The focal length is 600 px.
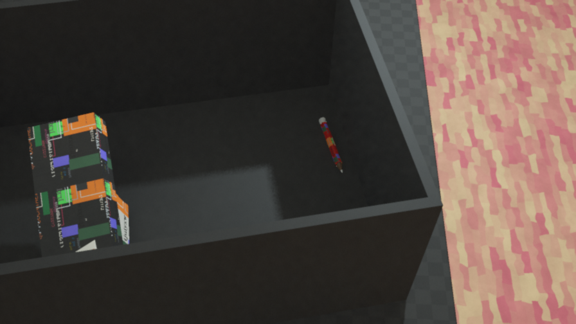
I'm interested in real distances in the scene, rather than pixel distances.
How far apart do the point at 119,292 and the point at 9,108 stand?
17.38 inches

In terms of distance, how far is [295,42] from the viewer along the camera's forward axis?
2.977 ft

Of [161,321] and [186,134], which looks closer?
[161,321]

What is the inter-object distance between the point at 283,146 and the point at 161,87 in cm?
21.0

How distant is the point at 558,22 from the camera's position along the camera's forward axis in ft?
7.304

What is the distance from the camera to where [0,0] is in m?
1.124

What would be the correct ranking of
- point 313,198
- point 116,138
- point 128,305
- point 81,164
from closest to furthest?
point 128,305, point 81,164, point 313,198, point 116,138

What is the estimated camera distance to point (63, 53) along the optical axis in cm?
84.2

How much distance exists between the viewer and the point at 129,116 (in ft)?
3.108

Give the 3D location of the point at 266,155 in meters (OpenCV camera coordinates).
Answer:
(-0.032, -0.010, 0.903)

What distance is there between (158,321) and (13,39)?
431 millimetres

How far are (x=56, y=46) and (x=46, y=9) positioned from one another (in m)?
0.062

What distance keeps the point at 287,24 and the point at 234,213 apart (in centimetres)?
28.4

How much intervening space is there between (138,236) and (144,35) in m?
0.281

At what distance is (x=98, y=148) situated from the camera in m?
0.734

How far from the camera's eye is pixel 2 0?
3.689ft

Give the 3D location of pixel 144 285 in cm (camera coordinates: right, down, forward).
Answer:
(-14.5, 12.4, 60.7)

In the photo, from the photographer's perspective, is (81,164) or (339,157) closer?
(81,164)

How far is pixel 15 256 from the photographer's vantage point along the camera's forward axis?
31.31 inches

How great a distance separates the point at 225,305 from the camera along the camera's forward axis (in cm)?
68.0

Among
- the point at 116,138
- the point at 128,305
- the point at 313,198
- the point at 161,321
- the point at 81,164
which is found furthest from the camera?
the point at 116,138

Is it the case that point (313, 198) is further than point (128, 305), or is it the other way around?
point (313, 198)

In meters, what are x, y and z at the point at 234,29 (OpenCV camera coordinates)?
(-0.076, -0.191, 0.865)
